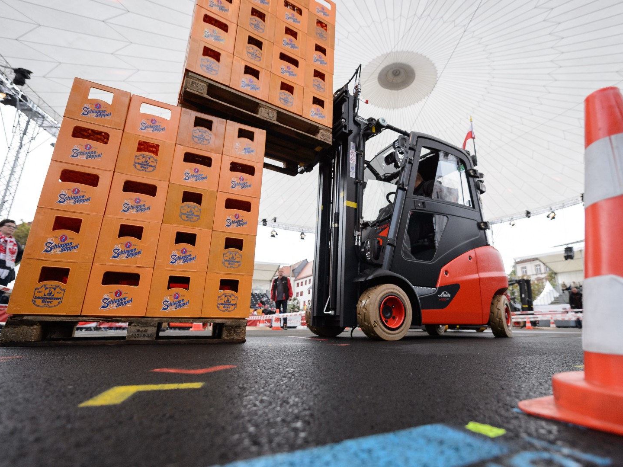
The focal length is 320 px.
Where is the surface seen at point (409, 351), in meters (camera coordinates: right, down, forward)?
(0.88, 1.04, 2.74)

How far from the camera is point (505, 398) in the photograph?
43.4 inches

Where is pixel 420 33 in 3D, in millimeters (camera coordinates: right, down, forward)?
(5070, -9214, 14228)

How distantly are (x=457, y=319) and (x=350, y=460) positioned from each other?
4252mm

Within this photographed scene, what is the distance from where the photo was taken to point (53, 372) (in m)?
1.73

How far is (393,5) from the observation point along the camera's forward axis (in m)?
13.6

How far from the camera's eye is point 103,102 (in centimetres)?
352

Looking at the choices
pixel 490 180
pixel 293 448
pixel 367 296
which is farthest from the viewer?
pixel 490 180

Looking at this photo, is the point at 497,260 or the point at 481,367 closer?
the point at 481,367

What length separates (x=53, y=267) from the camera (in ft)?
10.4

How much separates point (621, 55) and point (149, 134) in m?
19.3

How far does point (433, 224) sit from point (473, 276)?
1.01m

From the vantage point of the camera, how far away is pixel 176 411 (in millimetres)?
1002

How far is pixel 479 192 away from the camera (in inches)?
205

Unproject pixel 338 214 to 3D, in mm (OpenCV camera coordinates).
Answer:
(427, -282, 4686)

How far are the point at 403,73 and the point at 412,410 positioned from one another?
18.1m

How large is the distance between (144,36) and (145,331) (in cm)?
1510

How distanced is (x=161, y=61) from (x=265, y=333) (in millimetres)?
14151

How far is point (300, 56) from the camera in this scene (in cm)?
456

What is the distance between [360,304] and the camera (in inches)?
154

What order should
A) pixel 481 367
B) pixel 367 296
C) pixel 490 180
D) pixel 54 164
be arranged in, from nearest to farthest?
pixel 481 367 → pixel 54 164 → pixel 367 296 → pixel 490 180

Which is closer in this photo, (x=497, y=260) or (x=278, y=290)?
(x=497, y=260)

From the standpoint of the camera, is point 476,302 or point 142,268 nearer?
point 142,268
